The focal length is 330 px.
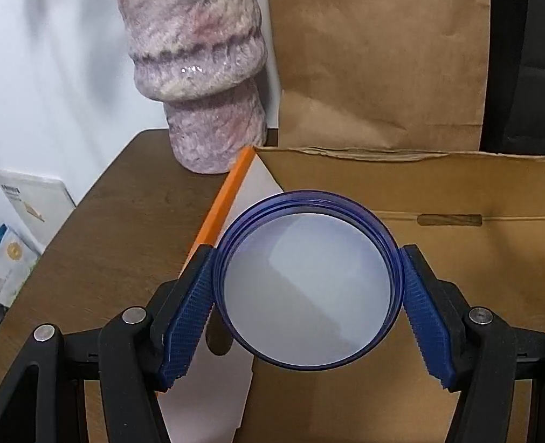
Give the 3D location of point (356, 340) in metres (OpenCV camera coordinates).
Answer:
(0.027, 0.041, 0.106)

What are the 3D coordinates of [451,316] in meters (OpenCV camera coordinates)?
(0.043, 0.025, 0.072)

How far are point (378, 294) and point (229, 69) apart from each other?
21.4 centimetres

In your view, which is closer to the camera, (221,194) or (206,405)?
(206,405)

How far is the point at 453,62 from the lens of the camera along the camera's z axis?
22.1 cm

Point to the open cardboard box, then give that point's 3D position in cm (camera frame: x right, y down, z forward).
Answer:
(498, 252), at (17.3, 3.2, 21.6)

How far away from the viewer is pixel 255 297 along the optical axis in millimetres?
114

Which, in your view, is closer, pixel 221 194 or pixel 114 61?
pixel 221 194

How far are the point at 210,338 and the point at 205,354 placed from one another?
10mm

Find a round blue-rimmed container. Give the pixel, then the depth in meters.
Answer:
(307, 279), 0.115 meters

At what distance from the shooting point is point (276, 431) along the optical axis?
165mm

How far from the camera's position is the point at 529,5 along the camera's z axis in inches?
5.50

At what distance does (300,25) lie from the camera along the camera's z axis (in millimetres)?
255

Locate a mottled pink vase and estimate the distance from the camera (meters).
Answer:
(196,47), 0.227 meters

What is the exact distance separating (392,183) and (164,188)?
225mm

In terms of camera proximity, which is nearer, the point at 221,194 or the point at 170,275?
the point at 221,194

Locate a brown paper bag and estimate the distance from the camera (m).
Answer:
(374, 26), 0.226 m

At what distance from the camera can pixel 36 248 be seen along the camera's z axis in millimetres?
1034

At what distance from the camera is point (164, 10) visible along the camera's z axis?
20.2cm

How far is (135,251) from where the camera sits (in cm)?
27.8

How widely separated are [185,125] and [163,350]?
0.261 meters
